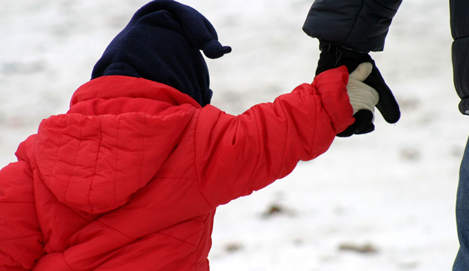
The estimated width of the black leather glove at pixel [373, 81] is 0.12 metres.
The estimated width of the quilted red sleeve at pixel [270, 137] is 0.12 metres.
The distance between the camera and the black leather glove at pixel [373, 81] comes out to 1.32 metres.
